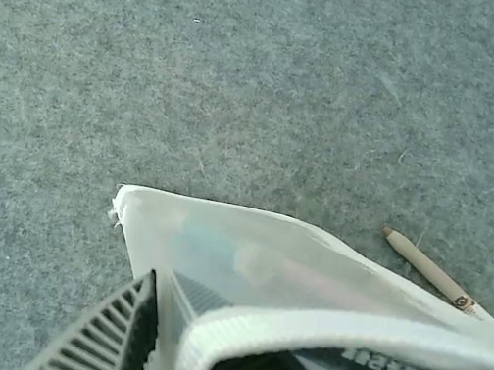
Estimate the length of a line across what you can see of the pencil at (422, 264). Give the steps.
True span ≈ 8.5 cm
Edge pixels: (384, 228), (482, 319)
Span in the image = √((482 - 384)² + (319 - 228)²) = 134 px
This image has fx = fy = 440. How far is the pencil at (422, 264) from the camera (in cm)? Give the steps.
Depth = focal length × true span / span in the image = 440 × 8.5 / 134 = 27.9 cm
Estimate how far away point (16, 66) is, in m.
0.284
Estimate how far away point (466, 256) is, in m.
0.292
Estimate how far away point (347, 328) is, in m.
0.109
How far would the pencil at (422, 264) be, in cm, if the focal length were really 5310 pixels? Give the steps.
Depth = focal length × true span / span in the image = 5310 × 8.5 / 134 = 336.8 cm
